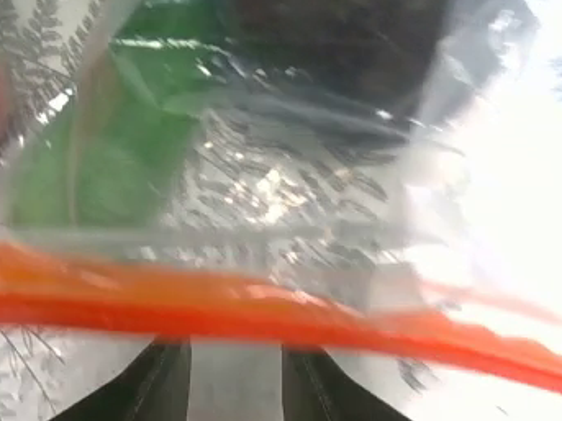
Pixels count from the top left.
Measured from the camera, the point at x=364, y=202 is 0.165 m away.
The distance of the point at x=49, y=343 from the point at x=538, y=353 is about 0.122 m.
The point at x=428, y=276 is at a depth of 0.164 m.
